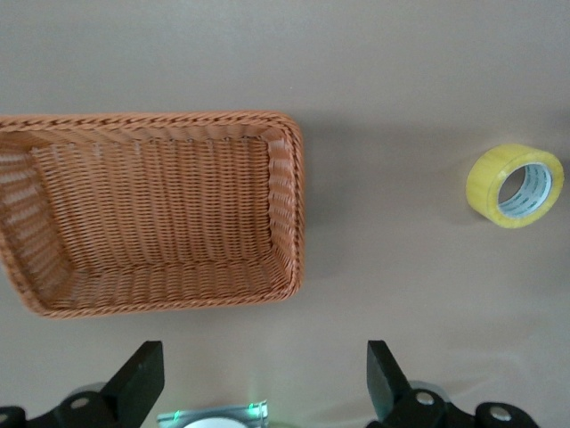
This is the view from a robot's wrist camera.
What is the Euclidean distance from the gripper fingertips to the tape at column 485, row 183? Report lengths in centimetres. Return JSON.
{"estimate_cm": 41.3}

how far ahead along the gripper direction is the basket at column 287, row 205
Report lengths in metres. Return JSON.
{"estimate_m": 0.264}

